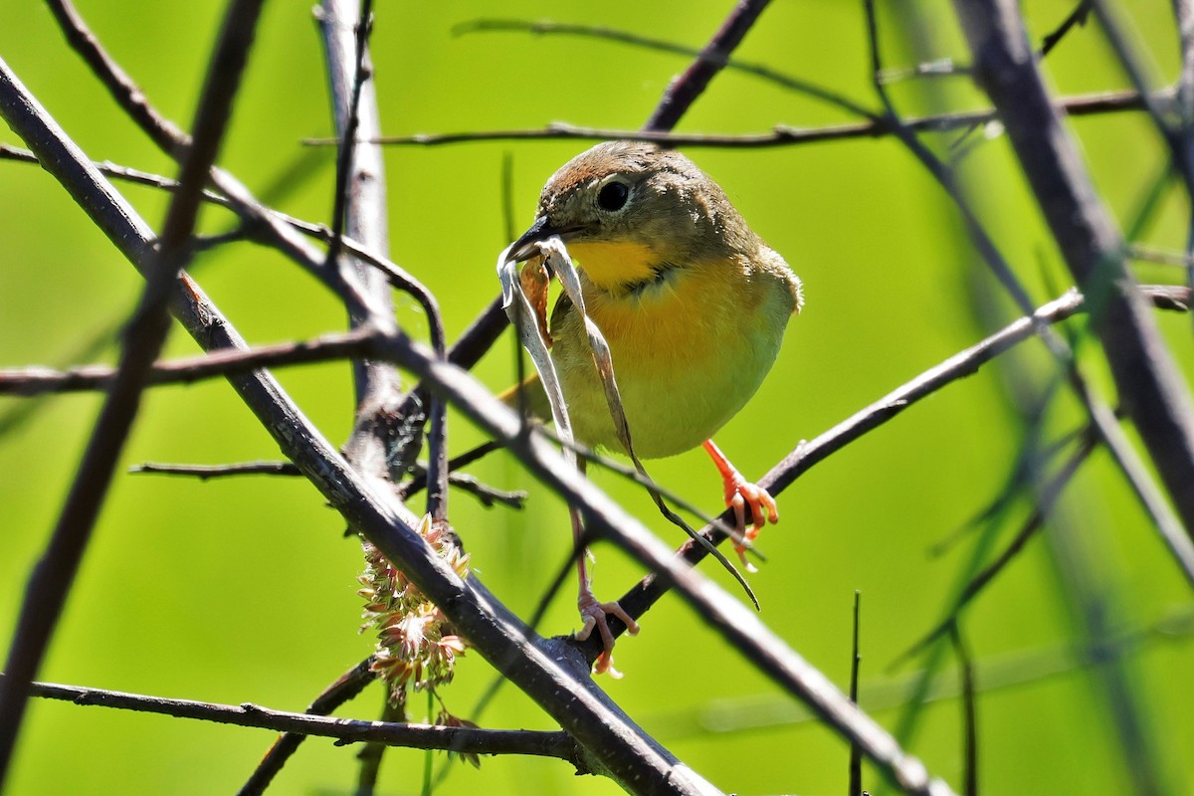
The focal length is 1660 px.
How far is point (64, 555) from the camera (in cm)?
14.1
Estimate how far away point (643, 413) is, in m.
0.28
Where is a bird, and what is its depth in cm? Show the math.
Pixel: (658, 320)
Opposite edges: (608, 668), (644, 144)
Size in pixels = √((644 − 608)² + (668 − 144)²) = 525 px
Real size ≈ 9.0 cm
Depth = focal length × real size / size in pixels = 1660 × 9.0 / 525 = 28.5 cm
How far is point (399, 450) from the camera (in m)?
0.25
